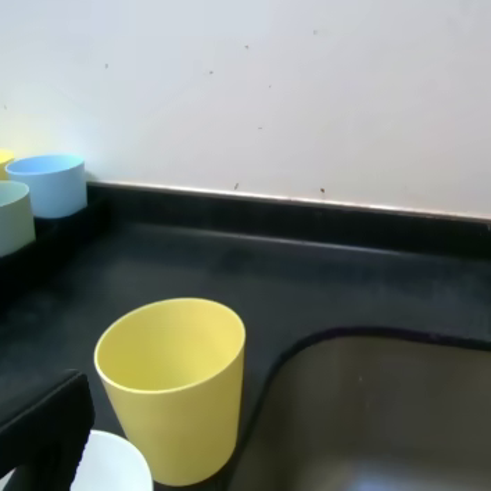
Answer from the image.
Query: Check whether the width of the yellow cup at pixel <169, 350> is under 4 cm.
Result: Nope
Query: Please tell me how long the yellow cup at pixel <169, 350> is. (in centimeters) Reply in plain English.
Result: The estimate for the length of the yellow cup at pixel <169, 350> is 10.1 cm.
